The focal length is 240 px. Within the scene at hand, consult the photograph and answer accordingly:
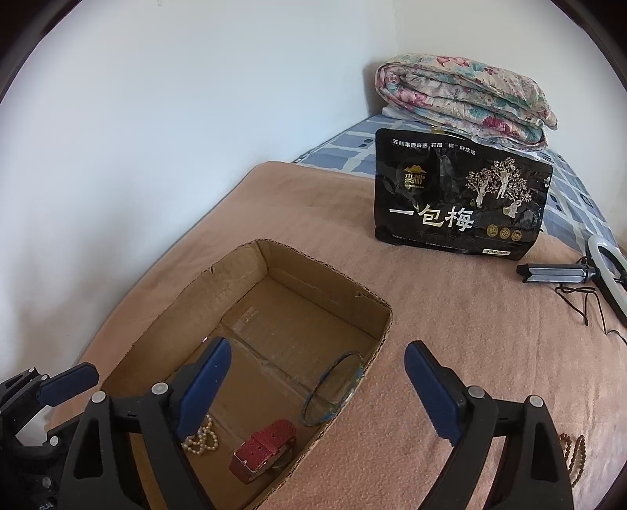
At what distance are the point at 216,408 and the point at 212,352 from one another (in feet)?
0.463

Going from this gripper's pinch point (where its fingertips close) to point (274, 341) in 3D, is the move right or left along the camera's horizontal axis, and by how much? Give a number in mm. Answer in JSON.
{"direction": "left", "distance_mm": 42}

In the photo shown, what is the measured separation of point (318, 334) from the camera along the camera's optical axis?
231 millimetres

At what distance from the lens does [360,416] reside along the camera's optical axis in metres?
0.180

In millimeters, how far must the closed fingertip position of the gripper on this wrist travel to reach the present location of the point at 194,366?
68

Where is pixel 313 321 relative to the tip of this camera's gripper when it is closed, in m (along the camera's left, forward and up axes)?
(0.003, 0.112, -0.012)

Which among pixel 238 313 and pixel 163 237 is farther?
pixel 163 237

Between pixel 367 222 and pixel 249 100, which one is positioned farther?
pixel 249 100

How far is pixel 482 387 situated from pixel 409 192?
0.225 meters

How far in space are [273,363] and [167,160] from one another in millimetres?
352

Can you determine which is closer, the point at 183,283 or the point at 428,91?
the point at 183,283

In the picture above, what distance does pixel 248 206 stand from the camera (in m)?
0.408

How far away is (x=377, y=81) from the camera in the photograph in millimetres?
676

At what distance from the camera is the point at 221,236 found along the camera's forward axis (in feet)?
1.183

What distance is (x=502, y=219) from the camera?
0.229 meters

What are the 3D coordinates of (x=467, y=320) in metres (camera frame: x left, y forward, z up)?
(-0.165, 0.222, -0.052)

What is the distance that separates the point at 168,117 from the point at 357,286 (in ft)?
1.258

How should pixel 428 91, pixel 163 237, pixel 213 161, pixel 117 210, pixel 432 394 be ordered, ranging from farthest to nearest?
1. pixel 428 91
2. pixel 213 161
3. pixel 163 237
4. pixel 117 210
5. pixel 432 394

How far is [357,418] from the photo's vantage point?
7.03 inches

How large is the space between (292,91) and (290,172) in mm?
244

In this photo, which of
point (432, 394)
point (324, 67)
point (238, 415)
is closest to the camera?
point (432, 394)

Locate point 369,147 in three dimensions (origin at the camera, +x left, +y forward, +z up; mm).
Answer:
(-148, 586, 343)

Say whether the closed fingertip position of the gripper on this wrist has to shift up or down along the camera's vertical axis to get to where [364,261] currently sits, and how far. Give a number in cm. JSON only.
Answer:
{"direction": "up", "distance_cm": 5.0}

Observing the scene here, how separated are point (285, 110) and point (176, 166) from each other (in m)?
0.306

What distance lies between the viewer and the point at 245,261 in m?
0.253

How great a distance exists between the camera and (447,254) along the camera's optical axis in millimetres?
288

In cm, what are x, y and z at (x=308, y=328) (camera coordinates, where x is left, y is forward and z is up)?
(0.7, 23.6, -5.6)
